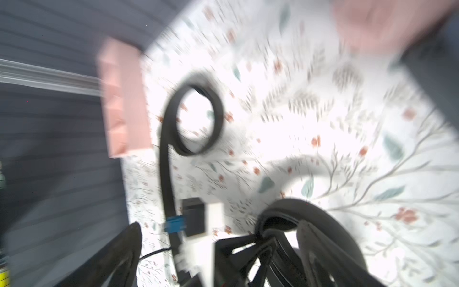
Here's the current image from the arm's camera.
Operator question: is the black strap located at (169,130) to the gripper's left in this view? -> Yes.
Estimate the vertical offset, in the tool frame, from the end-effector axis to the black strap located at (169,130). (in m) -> 0.064 down
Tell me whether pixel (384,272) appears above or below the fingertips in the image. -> Below.
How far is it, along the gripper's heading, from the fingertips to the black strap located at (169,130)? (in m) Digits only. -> 0.289
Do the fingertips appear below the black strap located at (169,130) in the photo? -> Yes.
